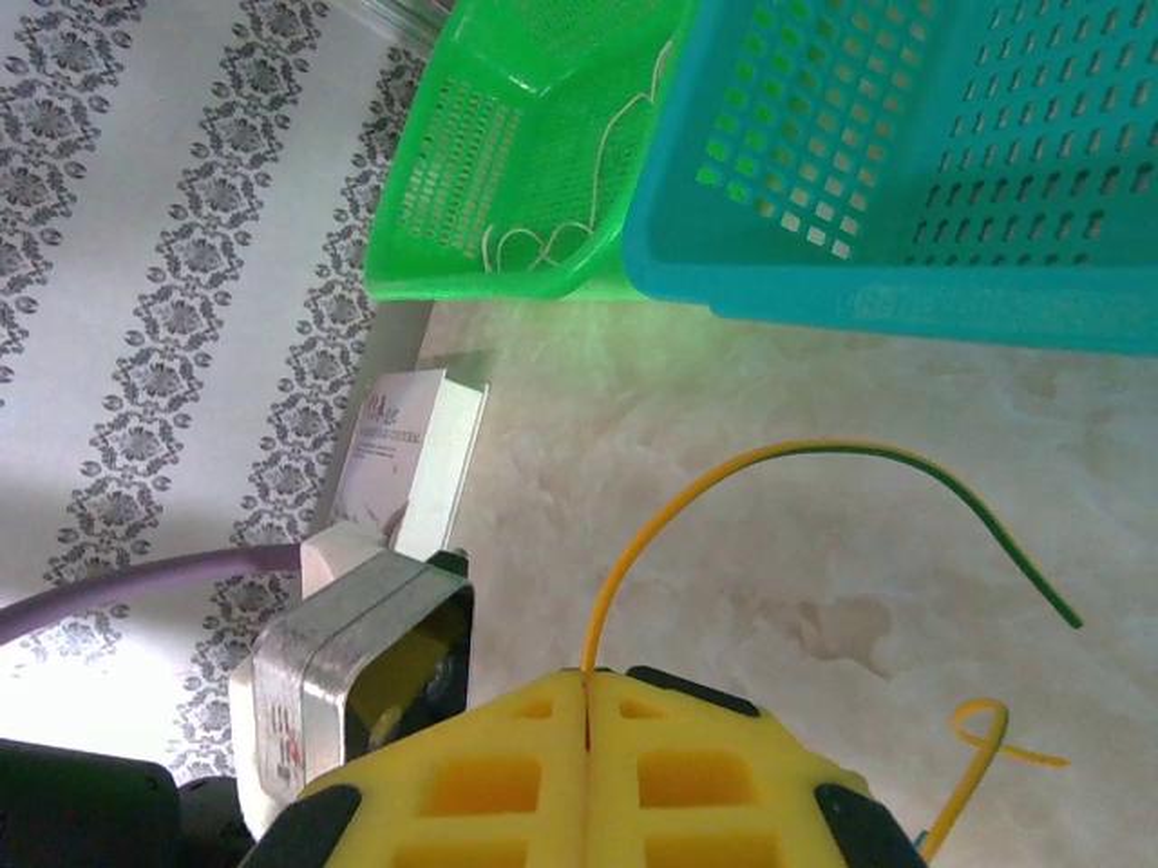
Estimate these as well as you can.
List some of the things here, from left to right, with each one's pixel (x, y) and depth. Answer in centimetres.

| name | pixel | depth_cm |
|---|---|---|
| white box | [402, 474] | 54.4 |
| green plastic basket | [518, 163] | 60.8 |
| teal plastic basket | [972, 170] | 27.2 |

